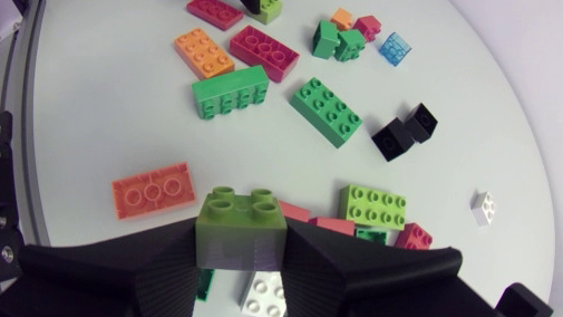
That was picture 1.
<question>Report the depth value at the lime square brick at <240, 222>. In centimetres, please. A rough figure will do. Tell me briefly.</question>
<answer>8 centimeters or so.</answer>
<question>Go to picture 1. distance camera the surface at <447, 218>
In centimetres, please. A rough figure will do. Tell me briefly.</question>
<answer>24 centimeters or so.</answer>
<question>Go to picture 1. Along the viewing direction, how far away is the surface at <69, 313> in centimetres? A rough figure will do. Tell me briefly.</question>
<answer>Maybe 3 centimeters.</answer>
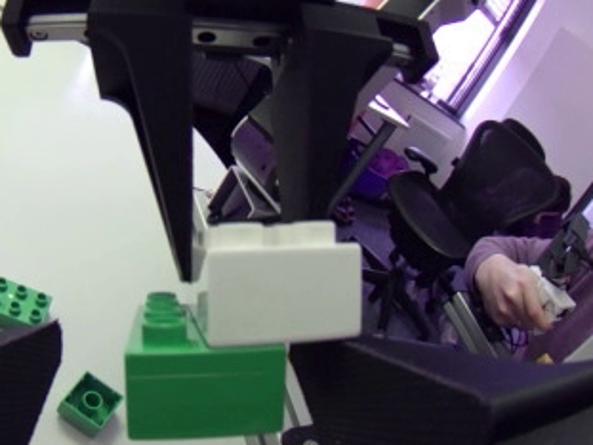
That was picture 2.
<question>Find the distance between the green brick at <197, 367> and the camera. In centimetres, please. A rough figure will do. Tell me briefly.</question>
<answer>About 8 centimeters from the camera.</answer>
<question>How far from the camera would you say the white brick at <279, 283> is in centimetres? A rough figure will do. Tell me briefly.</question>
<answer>Somewhere near 9 centimeters.</answer>
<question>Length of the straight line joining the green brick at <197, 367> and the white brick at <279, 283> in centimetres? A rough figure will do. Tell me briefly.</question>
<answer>Roughly 2 centimeters in a straight line.</answer>
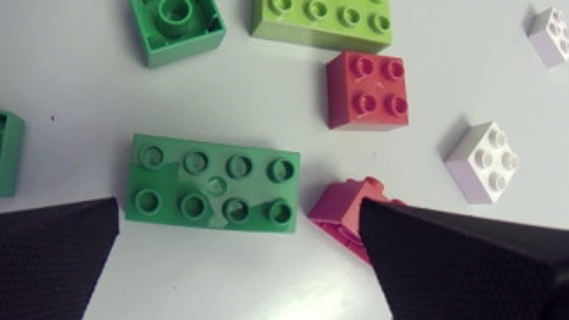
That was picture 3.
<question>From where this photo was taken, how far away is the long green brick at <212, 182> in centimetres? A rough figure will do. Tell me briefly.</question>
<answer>14 centimeters, roughly.</answer>
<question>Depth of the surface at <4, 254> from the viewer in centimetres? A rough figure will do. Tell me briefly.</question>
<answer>The surface at <4, 254> sits about 6 centimeters away.</answer>
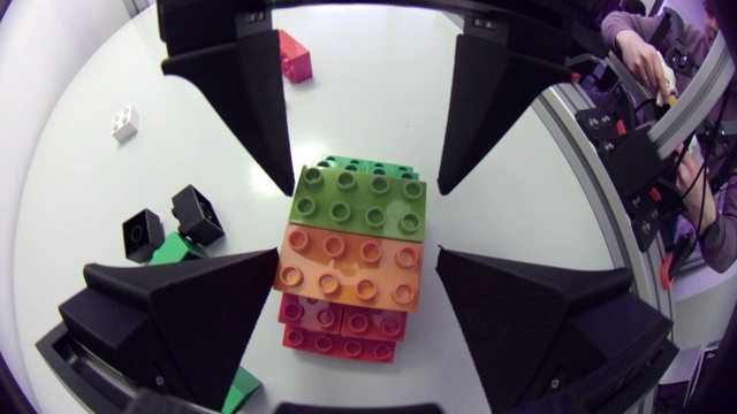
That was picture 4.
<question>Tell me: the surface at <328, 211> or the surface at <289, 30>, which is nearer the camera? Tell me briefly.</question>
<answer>The surface at <328, 211>, I think.</answer>
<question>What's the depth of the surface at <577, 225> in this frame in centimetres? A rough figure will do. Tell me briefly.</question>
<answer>About 18 centimeters from the camera.</answer>
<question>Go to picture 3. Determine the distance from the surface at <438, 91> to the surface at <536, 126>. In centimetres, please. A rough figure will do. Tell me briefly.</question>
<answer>That's roughly 9 centimeters.</answer>
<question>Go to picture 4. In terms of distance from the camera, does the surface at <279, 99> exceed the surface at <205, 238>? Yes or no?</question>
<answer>No</answer>
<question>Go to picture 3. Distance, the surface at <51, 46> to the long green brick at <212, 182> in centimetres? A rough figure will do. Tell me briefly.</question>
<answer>Straight line: 9 centimeters.</answer>
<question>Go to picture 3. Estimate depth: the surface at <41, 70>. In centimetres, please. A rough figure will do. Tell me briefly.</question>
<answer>The depth is 14 centimeters.</answer>
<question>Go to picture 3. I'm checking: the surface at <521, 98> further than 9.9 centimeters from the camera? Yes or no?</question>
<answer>Yes</answer>
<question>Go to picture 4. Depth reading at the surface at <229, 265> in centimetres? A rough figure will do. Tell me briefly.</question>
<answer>About 7 centimeters.</answer>
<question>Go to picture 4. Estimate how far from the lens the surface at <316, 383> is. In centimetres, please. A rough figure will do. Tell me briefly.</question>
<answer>Maybe 13 centimeters.</answer>
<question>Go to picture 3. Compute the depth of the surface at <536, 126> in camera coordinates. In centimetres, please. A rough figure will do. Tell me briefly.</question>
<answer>Somewhere near 23 centimeters.</answer>
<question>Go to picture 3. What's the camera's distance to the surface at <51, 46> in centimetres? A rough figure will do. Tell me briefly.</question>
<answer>I'd say 14 centimeters.</answer>
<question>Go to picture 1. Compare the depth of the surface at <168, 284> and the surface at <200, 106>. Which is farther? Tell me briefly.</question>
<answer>Farther: the surface at <200, 106></answer>
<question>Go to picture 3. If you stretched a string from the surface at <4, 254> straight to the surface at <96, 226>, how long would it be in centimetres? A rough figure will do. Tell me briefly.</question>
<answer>~4 centimeters</answer>
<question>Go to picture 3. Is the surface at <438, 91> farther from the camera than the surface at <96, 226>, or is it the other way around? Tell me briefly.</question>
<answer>The more distant is the surface at <438, 91>.</answer>
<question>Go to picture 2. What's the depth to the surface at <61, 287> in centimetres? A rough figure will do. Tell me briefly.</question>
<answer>31 centimeters or so.</answer>
